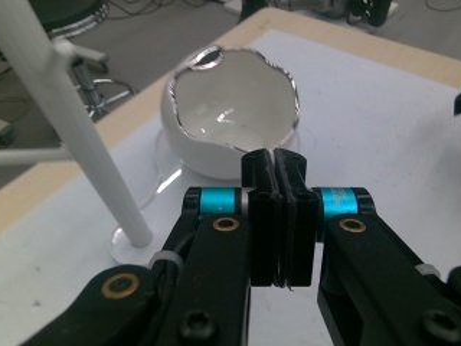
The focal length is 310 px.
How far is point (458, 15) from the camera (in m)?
1.831
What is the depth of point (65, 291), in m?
0.270
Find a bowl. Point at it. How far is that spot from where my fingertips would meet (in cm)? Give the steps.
Where the fingertips would meet: pixel (270, 193), depth ≈ 11.4 cm
Bowl: pixel (229, 104), depth ≈ 35.0 cm
Forward = object depth − fingertip depth = 35.0 − 11.4 = 23.6 cm
Right of the fingertips ≈ -2.5 cm
Down from the fingertips ≈ -8.4 cm
Straight-line distance = √(forward² + right² + down²) = √(23.6² + (-2.5)² + (-8.4)²) = 25.2 cm
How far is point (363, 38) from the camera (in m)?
0.558
